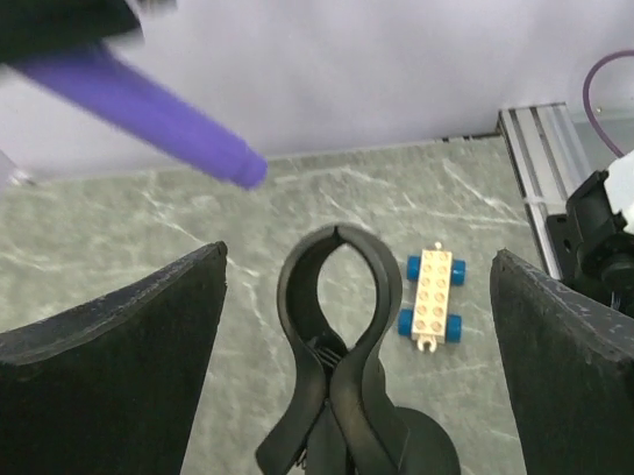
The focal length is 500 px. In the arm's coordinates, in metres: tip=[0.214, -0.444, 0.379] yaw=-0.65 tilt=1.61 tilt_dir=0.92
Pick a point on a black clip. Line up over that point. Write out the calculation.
Black clip: at (343, 433)
Spot straight below the gripper: (376, 334)
Gap right in the picture: about -0.013 m
Gap up in the picture: about -0.030 m
Picture right, in the arm's axes = (cos(yaw), sin(yaw)) = (cos(-0.65), sin(-0.65)) = (0.796, -0.605)
Picture up, in the arm's axes = (-sin(yaw), cos(yaw)) = (0.605, 0.796)
Move = gap right * picture right + gap up * picture up = -0.013 * (0.796, -0.605) + (-0.030) * (0.605, 0.796) = (-0.028, -0.016) m
New position = tip + move = (0.214, -0.444) + (-0.028, -0.016) = (0.186, -0.460) m
Distance to move = sqrt((-0.028)^2 + (-0.016)^2) = 0.032 m
Already lined up (within 0.02 m)? 0.032 >= 0.02, so no
